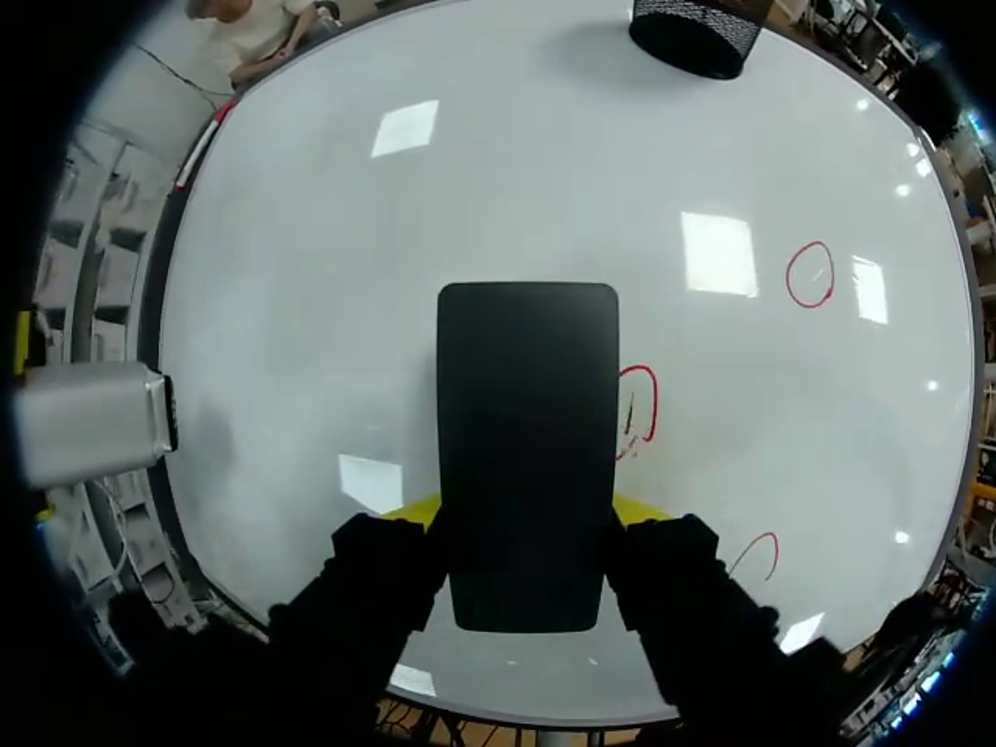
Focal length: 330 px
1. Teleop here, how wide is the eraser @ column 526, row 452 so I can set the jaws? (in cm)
~4.8 cm
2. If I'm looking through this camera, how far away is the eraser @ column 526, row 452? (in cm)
~8.5 cm
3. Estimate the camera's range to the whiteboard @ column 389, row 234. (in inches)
~5.5 in
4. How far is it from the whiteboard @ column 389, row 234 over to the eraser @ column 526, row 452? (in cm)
~12.2 cm
